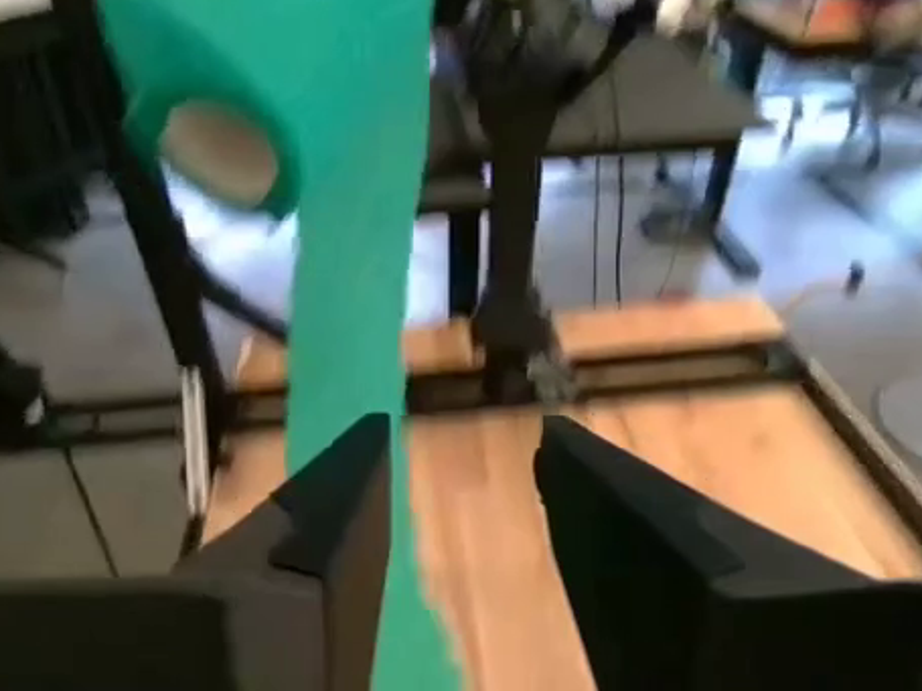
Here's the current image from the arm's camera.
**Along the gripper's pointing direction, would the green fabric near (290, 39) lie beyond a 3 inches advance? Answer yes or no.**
no

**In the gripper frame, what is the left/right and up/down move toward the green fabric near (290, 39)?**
left by 1.3 inches, then up by 2.5 inches

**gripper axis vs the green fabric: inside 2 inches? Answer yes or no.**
no

